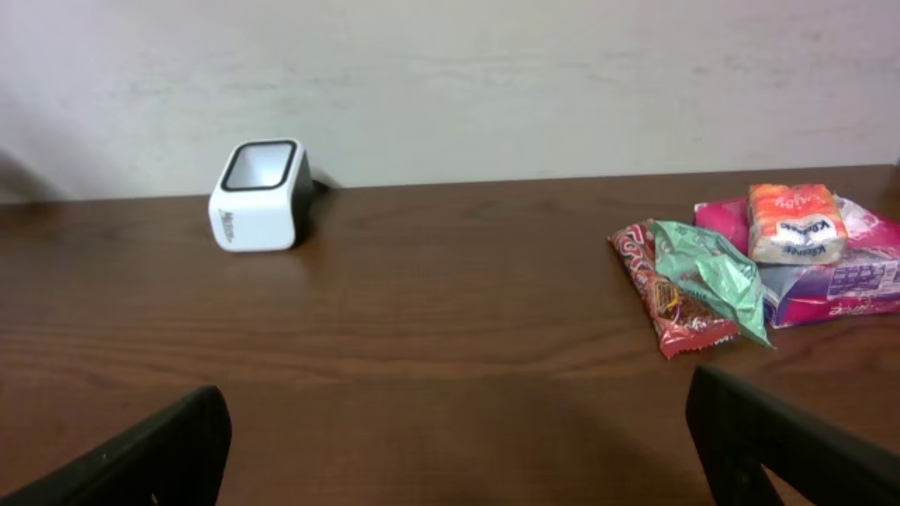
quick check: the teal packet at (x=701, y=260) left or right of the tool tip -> right
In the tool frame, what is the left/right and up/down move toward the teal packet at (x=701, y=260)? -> right 0.192m, then down 0.078m
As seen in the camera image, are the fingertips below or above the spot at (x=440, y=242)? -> below
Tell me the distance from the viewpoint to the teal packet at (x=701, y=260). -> 0.344m
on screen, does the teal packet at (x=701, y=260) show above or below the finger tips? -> above
